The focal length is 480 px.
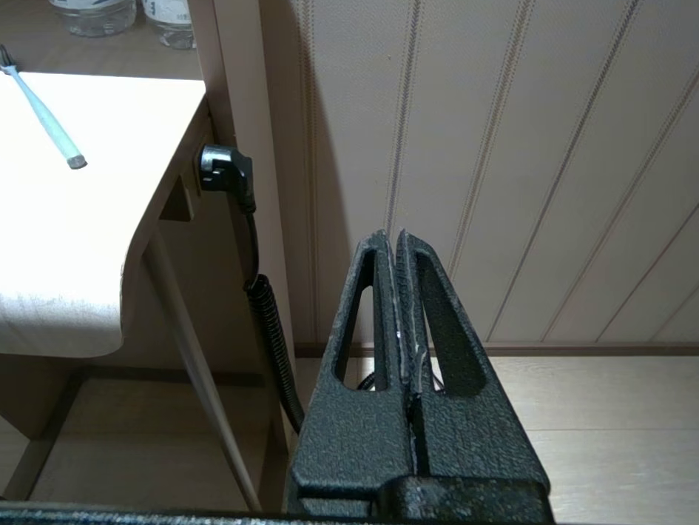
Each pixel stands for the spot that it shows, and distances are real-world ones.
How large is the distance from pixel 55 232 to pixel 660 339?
4.364ft

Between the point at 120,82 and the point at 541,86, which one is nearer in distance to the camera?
the point at 120,82

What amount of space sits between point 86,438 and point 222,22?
1004 millimetres

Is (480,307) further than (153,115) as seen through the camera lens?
Yes

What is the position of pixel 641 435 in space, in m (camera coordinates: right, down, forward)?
(0.642, 0.381, 1.044)

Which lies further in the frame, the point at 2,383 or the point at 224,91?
the point at 2,383

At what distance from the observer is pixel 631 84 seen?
2.213 feet

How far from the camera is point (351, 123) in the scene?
0.716 meters

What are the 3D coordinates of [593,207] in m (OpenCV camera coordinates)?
(0.436, -0.099, 0.853)

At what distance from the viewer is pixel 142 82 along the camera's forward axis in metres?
0.390

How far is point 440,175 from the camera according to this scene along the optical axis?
2.600ft

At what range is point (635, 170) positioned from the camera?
0.789 meters

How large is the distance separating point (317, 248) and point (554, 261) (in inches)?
18.78

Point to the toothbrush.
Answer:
(41, 109)

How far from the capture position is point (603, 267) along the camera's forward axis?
0.980 m

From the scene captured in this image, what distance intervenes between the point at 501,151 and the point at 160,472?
92.4cm

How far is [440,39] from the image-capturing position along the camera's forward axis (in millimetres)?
623

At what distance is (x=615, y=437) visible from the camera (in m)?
1.042

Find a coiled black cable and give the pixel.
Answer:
(268, 329)
